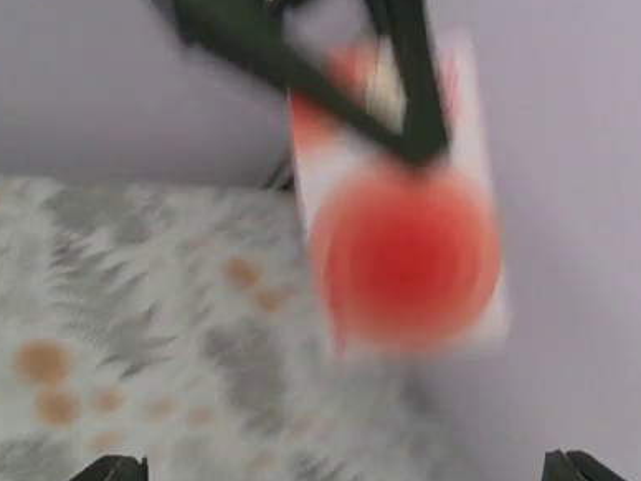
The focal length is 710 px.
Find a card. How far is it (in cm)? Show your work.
Pixel: (403, 245)
Edge pixels: (302, 220), (491, 191)
Span in the image = √((491 − 302)² + (220 − 191)²) = 191 px
True span ≈ 5.4 cm
Distance from the camera = focal length × true span / span in the image = 710 × 5.4 / 191 = 20.1 cm
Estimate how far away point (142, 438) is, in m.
0.544
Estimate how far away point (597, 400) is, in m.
0.615
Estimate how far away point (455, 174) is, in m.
0.197
